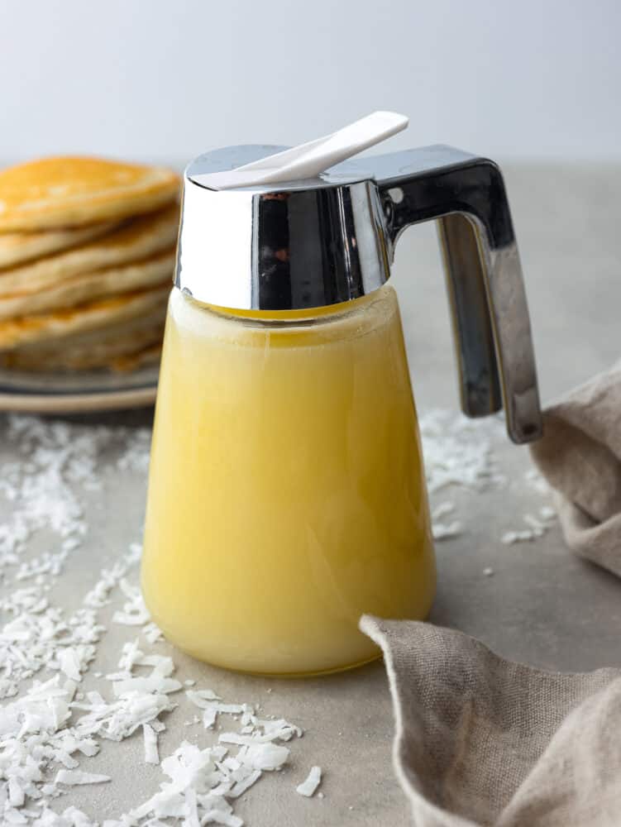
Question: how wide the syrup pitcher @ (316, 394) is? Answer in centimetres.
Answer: Roughly 9.9 cm.

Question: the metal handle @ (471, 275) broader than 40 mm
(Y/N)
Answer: N

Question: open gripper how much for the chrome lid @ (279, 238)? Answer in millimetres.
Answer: I'd estimate 51 mm.

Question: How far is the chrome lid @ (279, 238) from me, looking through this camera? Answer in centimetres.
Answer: The depth is 40.6 cm.

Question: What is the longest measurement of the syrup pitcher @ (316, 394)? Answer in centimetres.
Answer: Around 14.8 cm long.

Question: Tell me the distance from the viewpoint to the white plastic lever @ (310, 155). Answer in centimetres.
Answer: Roughly 41.5 cm from the viewpoint.

